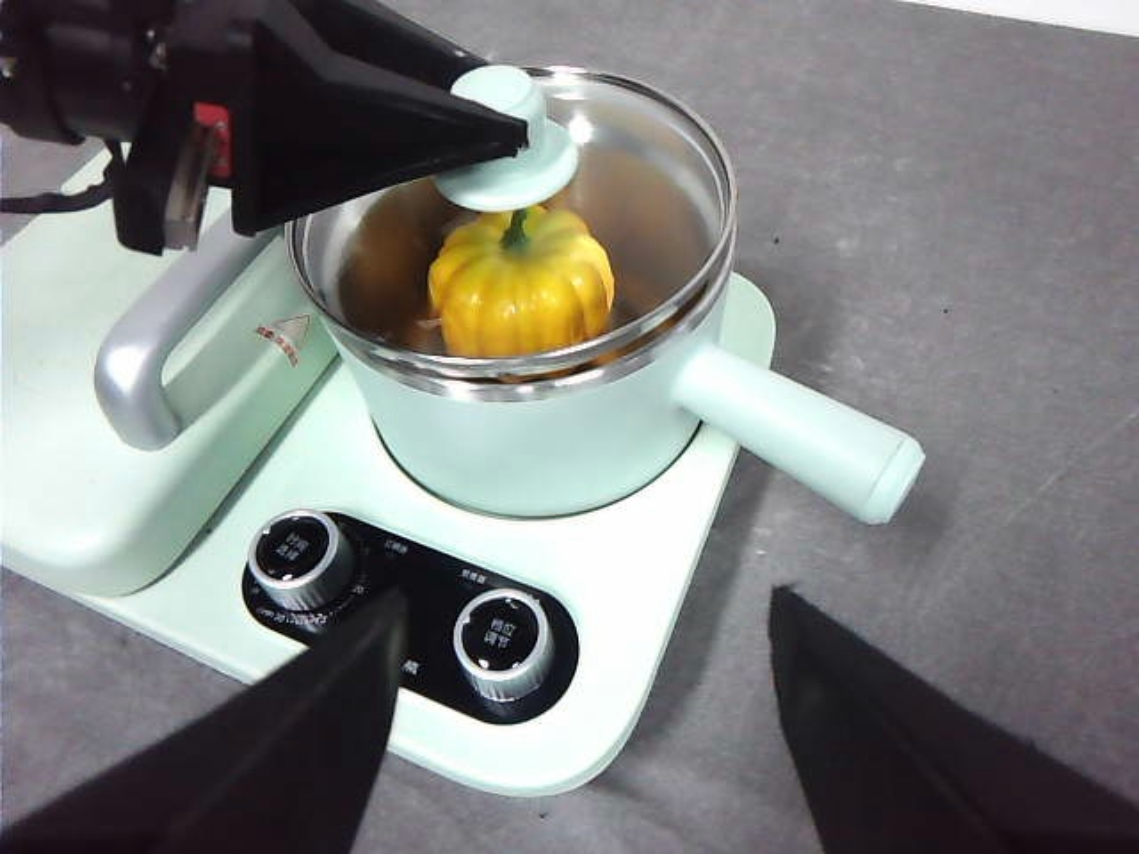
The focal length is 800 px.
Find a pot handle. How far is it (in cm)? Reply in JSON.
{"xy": [840, 452], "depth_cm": 25.8}
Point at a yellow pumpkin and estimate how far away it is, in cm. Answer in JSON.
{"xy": [520, 283], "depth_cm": 32.6}
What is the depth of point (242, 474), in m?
0.334
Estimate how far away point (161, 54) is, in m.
0.215
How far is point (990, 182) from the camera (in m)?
0.507
